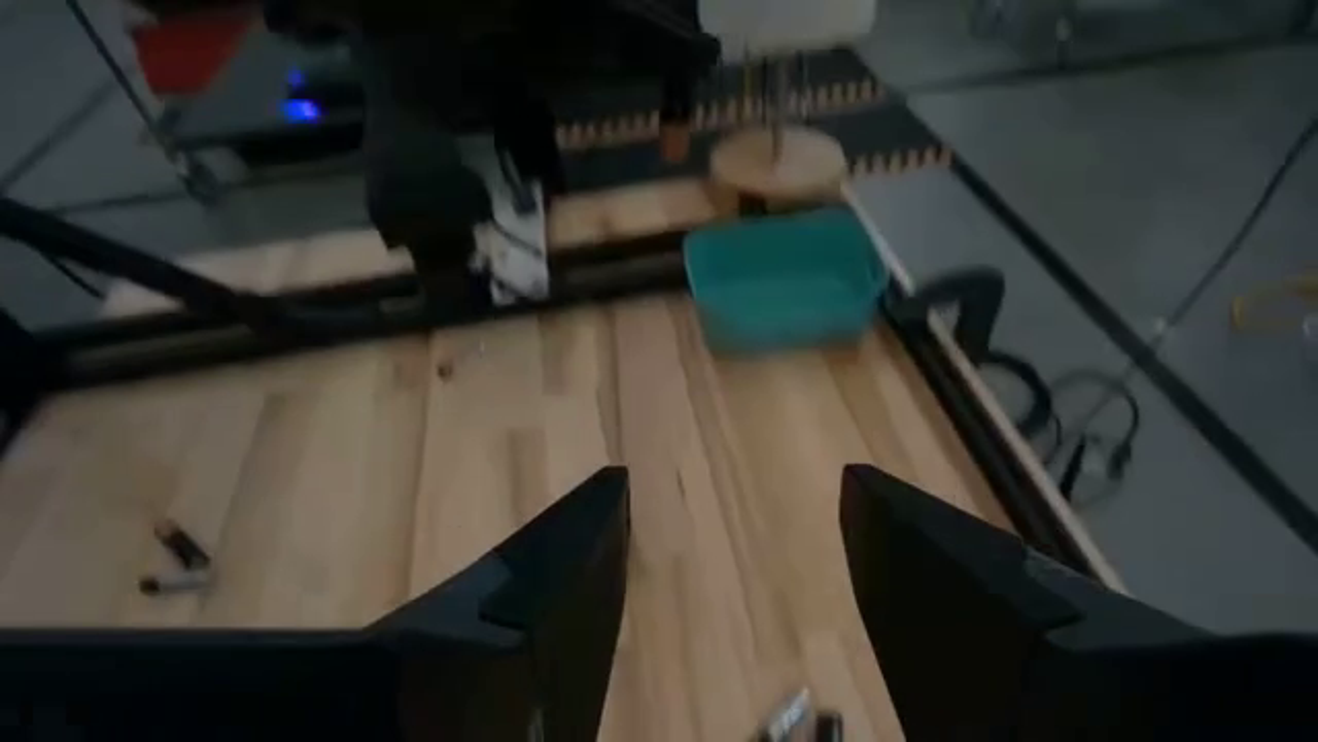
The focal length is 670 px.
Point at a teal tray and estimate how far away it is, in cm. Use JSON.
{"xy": [785, 271], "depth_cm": 59.7}
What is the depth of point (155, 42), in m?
2.110
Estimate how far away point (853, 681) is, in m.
0.367
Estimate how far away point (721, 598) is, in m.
0.406
